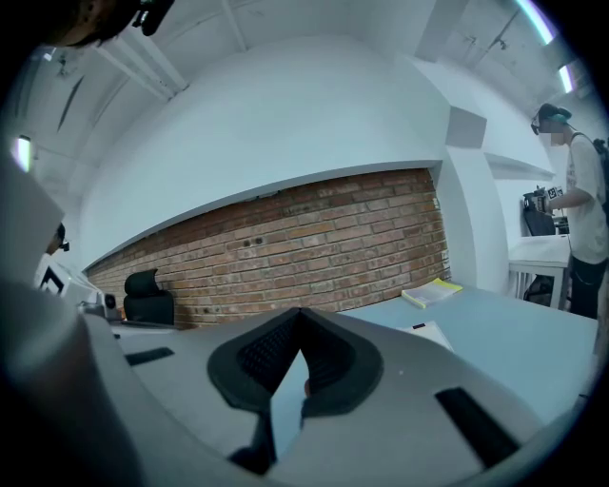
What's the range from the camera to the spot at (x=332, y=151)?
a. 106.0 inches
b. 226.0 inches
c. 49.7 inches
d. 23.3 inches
d
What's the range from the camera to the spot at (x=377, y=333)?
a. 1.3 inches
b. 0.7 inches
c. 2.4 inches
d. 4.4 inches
c
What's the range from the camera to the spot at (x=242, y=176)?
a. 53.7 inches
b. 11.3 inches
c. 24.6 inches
c
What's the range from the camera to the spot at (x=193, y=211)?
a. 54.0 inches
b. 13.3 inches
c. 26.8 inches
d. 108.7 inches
c
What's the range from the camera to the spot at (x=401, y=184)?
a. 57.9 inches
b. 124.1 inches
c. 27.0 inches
c
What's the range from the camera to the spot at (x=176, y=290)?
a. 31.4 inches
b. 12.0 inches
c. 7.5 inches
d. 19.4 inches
a
